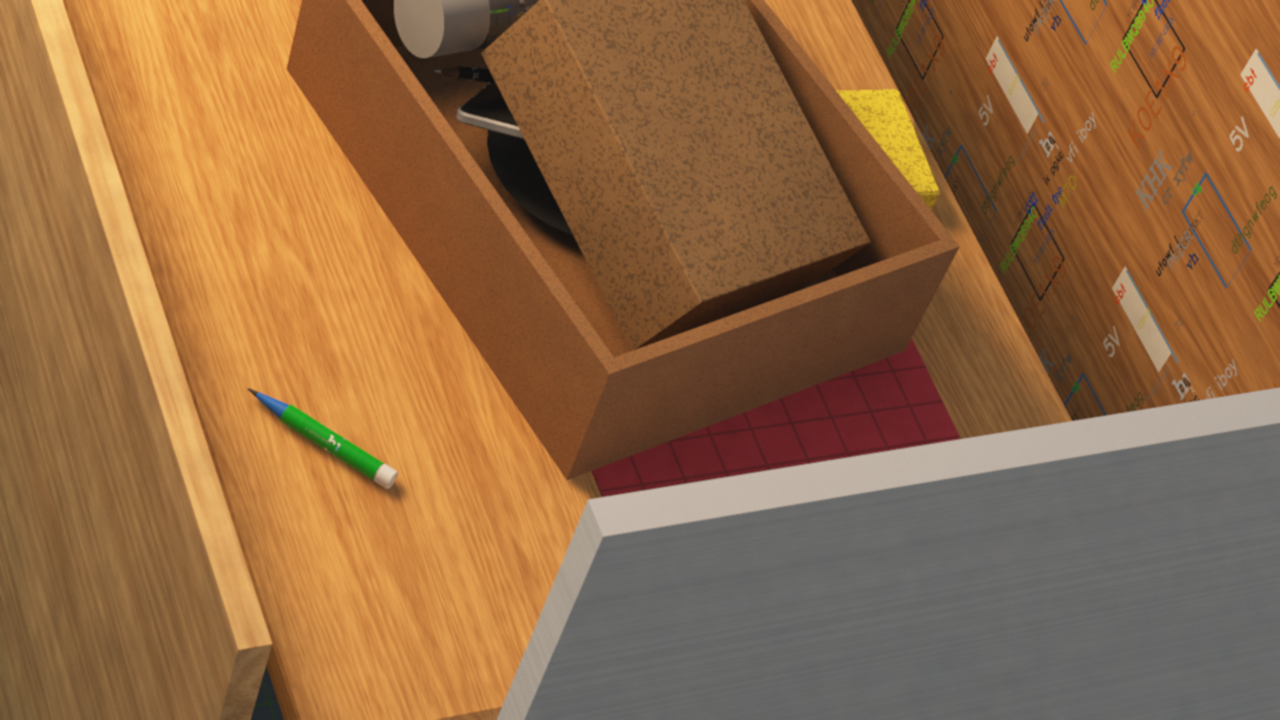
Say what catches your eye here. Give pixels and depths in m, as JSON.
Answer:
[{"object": "box", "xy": [674, 157], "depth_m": 1.945}]

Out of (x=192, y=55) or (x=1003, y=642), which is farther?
(x=192, y=55)

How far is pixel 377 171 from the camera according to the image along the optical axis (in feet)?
6.632

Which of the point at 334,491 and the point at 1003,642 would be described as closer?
the point at 1003,642

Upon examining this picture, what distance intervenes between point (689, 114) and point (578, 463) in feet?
0.845

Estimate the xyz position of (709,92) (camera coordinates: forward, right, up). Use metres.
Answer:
(1.991, 0.049, 0.187)

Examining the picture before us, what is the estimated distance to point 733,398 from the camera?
6.478 feet

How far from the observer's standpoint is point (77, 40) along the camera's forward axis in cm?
206.1

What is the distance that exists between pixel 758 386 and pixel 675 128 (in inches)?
7.44

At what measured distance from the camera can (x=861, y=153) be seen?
2032mm

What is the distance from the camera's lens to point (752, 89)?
2017 mm

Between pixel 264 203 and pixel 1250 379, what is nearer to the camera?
pixel 264 203

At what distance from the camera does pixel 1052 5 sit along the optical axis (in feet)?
8.704

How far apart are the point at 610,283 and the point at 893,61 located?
1047 millimetres

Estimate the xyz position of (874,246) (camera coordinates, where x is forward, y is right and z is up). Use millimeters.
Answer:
(2053, 169, 82)

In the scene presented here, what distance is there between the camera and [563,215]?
2.055 meters

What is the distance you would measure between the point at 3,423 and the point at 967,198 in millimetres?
1090

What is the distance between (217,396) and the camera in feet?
6.224
